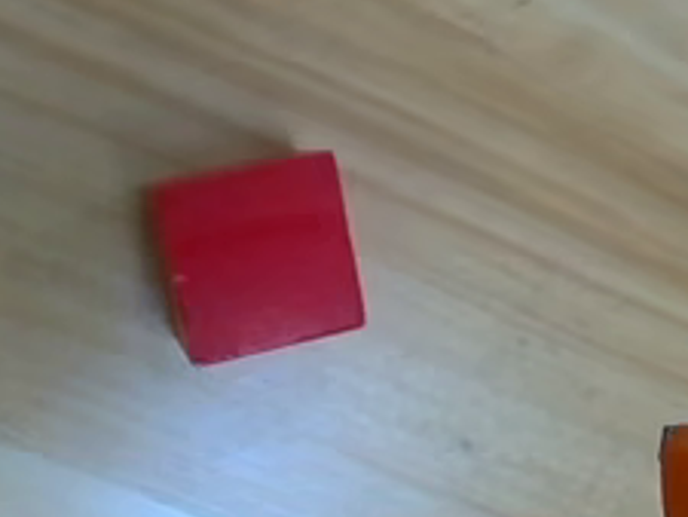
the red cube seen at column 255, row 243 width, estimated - 41 millimetres
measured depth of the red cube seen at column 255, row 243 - 262 millimetres
